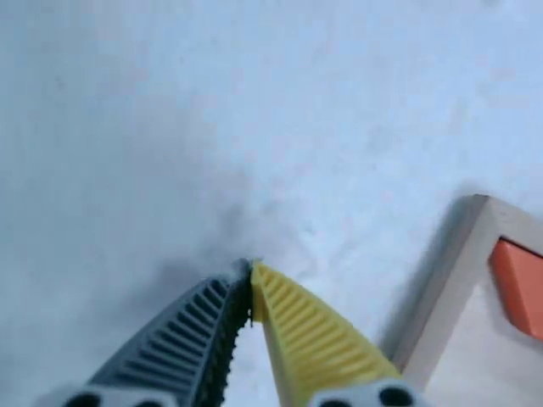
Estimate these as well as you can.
Query: Find the distance between the surface at 178,253 and the camera. Give it in inches. No need to be exact.
Result: 5
Query: distance from camera to the surface at 150,301? Give it in inches. No need to be exact.
Result: 5
Query: What is the depth value of the surface at 366,47? Give it in inches. No need to be exact.
Result: 5
Query: From the camera's point of view, is the surface at 389,118 more than 9 inches away? (yes/no)
Result: No
Query: Tell me the distance from the camera to the surface at 140,196. Give it in inches. No need to be exact.
Result: 5
